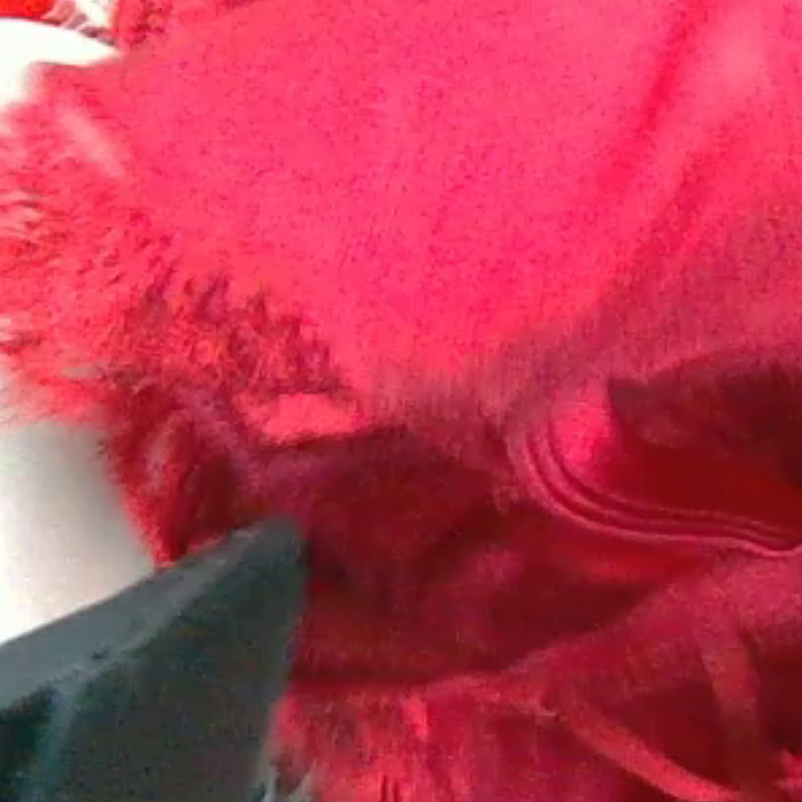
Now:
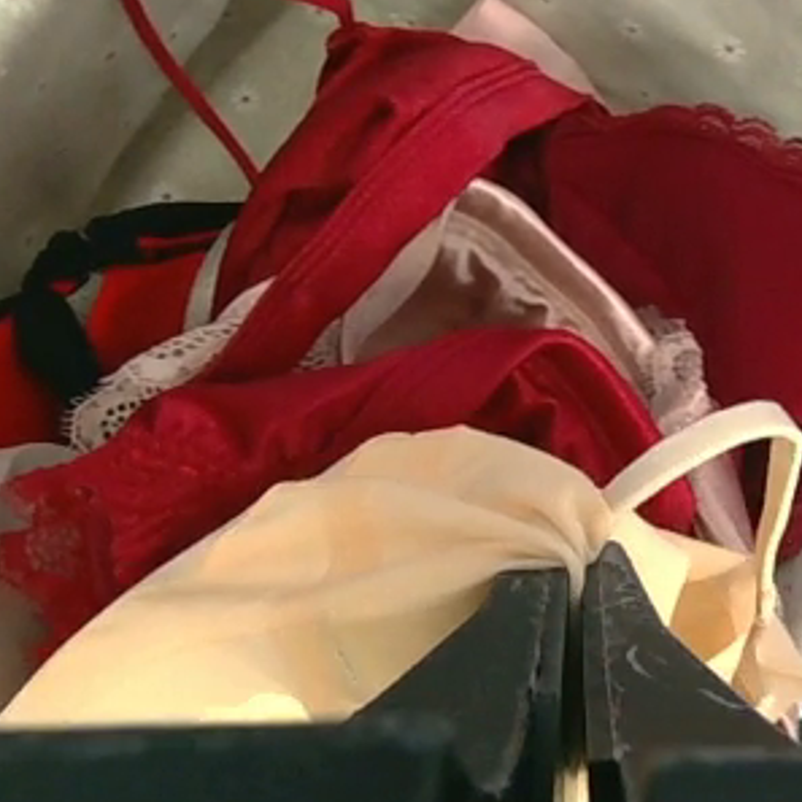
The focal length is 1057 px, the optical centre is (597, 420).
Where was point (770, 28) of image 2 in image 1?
out of view
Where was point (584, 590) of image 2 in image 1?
on the gripper
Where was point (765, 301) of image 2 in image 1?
out of view
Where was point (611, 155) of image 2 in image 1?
out of view
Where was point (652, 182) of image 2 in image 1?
out of view
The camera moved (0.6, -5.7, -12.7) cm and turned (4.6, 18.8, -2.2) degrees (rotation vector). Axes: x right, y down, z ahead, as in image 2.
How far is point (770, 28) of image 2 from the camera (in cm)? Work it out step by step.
Same point in image 1: out of view, so can't triangulate
Depth: about 32.1 cm
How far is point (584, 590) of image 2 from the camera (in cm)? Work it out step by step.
Same point in image 1: it moves with the camera, so can't triangulate
Depth: about 12.0 cm
